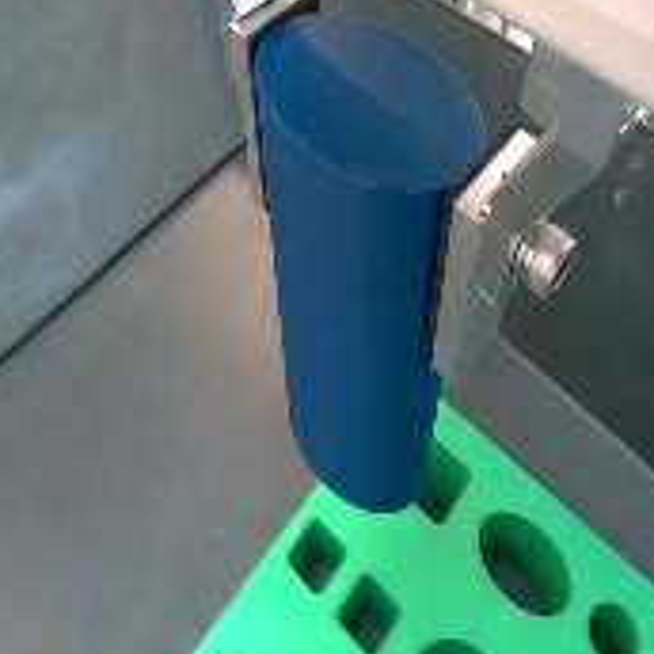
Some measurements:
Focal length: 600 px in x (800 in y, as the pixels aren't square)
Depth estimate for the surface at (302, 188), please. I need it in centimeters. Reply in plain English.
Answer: Relative to the camera, the surface at (302, 188) sits at a depth of 12.2 cm.
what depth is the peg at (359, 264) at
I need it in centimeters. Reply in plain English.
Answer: The distance between the lens and the peg at (359, 264) is 12.4 cm.
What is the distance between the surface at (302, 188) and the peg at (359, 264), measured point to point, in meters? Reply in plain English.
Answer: A straight line from the surface at (302, 188) to the peg at (359, 264) would be 0.016 m long.
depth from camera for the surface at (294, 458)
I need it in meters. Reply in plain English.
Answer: The surface at (294, 458) has a depth from the camera of 0.420 m.
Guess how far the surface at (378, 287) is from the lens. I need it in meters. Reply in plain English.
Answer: The surface at (378, 287) has a depth from the camera of 0.126 m.
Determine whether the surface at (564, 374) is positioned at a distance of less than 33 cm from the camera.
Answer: no
